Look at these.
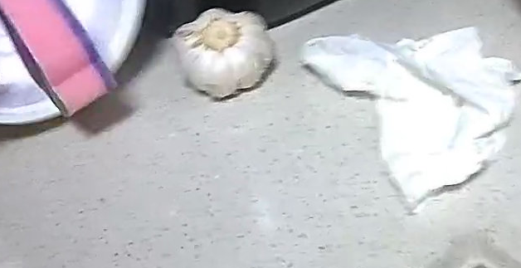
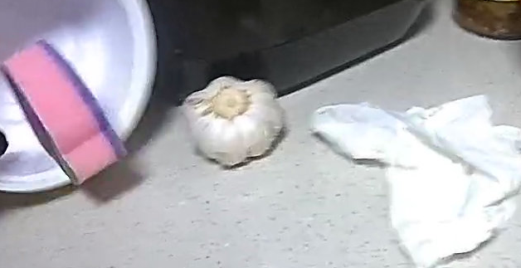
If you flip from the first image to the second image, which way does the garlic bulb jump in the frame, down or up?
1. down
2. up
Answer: 1.
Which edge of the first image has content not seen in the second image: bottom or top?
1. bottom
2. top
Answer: 1.
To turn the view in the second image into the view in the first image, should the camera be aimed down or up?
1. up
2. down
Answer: 2.
